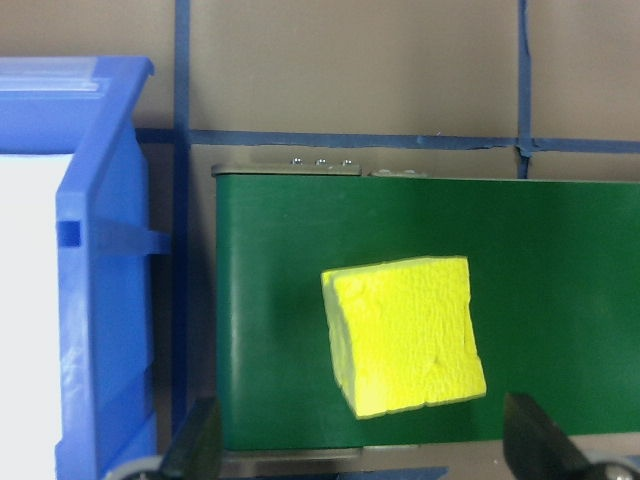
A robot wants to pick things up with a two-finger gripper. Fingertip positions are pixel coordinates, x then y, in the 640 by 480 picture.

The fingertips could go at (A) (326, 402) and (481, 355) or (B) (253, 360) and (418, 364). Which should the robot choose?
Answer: A

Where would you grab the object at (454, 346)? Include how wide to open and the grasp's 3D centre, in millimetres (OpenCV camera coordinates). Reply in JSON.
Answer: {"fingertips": [[315, 336], [473, 313]], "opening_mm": 78, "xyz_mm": [34, 40, 222]}

